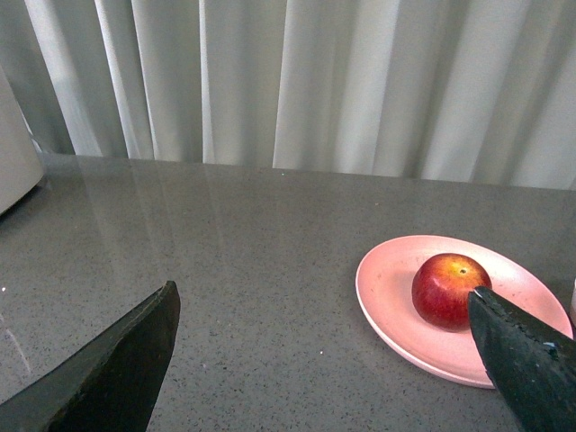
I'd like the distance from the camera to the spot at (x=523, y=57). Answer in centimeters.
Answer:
59.3 cm
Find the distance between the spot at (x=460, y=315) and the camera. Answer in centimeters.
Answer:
35.6 cm
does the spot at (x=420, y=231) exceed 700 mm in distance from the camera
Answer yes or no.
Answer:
no
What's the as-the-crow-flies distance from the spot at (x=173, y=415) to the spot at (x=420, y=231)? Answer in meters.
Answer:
0.423 m
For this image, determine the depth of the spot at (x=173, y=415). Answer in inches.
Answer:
12.2 in
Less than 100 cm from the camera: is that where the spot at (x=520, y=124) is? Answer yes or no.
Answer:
yes
